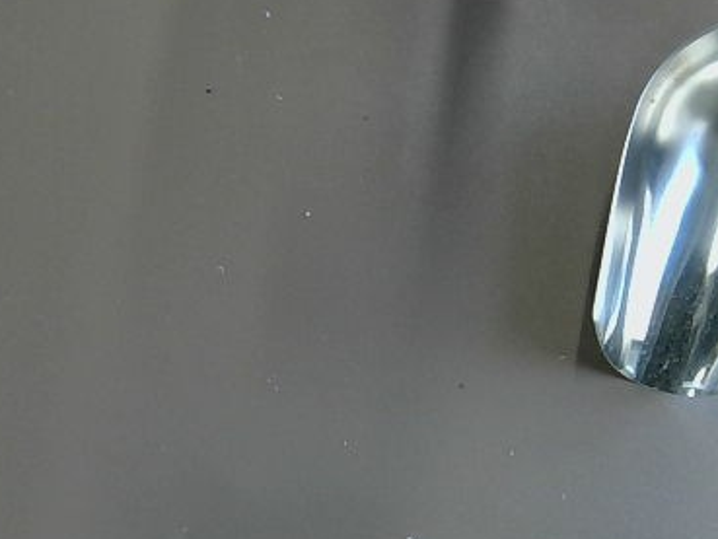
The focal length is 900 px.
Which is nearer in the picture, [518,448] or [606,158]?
[518,448]

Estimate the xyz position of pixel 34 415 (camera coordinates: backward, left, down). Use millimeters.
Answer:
(-372, 132, 60)

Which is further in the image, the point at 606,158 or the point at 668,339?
the point at 606,158

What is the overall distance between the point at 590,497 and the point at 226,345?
0.160 m

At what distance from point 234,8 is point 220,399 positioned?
6.80 inches

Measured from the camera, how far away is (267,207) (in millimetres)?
386

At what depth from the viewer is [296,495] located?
35.9 centimetres

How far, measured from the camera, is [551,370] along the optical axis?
1.196ft

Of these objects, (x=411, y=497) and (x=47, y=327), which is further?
(x=47, y=327)

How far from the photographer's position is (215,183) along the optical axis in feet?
1.278

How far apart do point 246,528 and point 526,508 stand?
11.2 cm

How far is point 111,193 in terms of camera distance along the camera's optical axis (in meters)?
0.391

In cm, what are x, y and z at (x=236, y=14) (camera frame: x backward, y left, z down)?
(-40.7, 5.4, -11.2)

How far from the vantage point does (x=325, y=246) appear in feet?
1.250

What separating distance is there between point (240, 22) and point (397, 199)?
0.107m

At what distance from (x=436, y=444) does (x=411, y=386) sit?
0.026 m

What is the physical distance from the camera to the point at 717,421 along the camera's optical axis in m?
0.356

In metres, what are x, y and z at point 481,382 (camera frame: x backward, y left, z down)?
(-0.365, -0.050, 0.046)

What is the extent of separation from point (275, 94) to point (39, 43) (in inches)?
4.20

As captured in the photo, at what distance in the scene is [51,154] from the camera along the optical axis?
397 mm

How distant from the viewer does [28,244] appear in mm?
388
